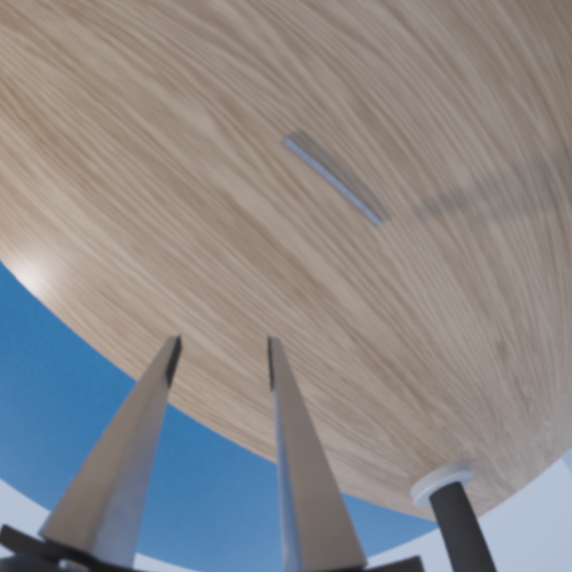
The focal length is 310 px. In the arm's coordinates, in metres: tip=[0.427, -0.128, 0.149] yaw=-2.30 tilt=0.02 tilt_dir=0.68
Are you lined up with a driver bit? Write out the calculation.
Driver bit: pixel (331, 179)
Spot straight below the gripper: (234, 279)
Gap right in the picture ≈ 0.053 m
Gap up in the picture ≈ 0.061 m
Picture right, in the arm's axes = (cos(yaw), sin(yaw)) = (cos(-2.30), sin(-2.30)) = (-0.666, -0.746)
Picture up, in the arm's axes = (-sin(yaw), cos(yaw)) = (0.746, -0.666)
Move = gap right · picture right + gap up · picture up = 0.053 · (-0.666, -0.746) + 0.061 · (0.746, -0.666) = (0.010, -0.080) m
New position = tip + move = (0.427, -0.128) + (0.010, -0.080) = (0.437, -0.208) m
Length of the move = √(0.010² + (-0.080)²) = 0.081 m
Lined up (within 0.02 m)? 0.081 ≥ 0.02, so no
